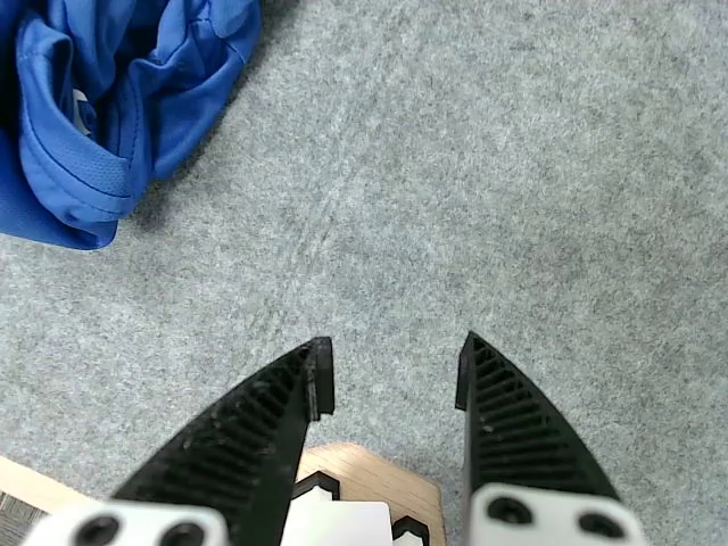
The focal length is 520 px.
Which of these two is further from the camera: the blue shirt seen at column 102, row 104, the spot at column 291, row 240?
The spot at column 291, row 240.

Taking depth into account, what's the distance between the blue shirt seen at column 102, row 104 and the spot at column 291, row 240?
0.099 metres.

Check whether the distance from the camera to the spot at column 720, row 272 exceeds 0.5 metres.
No.

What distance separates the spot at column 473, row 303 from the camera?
0.257 metres.

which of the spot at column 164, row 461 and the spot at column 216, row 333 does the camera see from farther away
The spot at column 216, row 333.

